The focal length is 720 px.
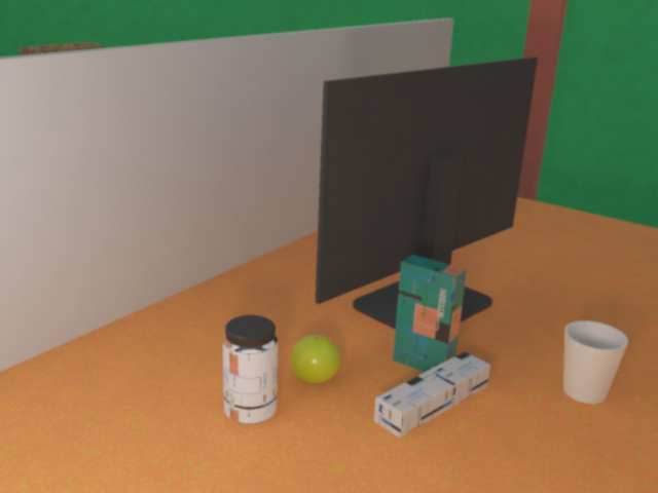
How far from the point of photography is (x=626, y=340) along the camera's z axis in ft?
3.277

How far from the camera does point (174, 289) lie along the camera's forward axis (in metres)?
1.281

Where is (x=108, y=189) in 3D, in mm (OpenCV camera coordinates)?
(-340, -88, 1106)

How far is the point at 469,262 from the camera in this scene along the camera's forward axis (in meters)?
1.477

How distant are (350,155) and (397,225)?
0.180 meters

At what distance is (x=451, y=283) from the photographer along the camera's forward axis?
3.294 ft

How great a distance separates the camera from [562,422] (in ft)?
3.190

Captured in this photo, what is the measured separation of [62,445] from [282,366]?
329 millimetres

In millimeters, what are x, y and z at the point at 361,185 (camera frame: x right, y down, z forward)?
(48, -91, 1061)

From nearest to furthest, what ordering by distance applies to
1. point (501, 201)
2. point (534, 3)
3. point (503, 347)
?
1. point (503, 347)
2. point (501, 201)
3. point (534, 3)

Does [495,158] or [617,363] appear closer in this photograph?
[617,363]

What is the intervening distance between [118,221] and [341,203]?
1.200ft

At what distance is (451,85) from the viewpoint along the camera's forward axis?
1144mm

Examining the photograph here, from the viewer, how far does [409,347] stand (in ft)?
3.535

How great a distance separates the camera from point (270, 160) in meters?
1.412

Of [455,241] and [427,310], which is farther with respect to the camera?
[455,241]

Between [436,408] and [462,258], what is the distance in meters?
0.580
